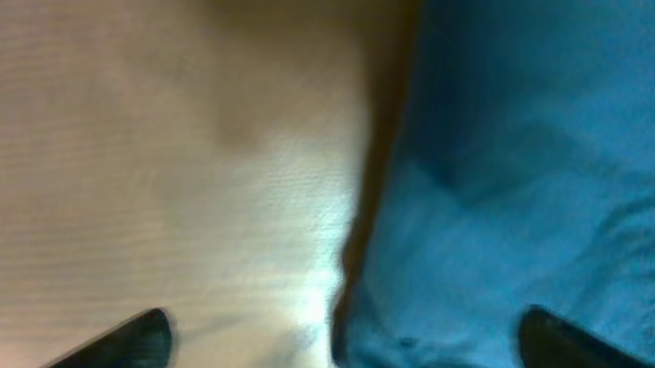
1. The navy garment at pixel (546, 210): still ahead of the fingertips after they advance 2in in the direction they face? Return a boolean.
true
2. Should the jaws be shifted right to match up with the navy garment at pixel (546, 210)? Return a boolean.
true
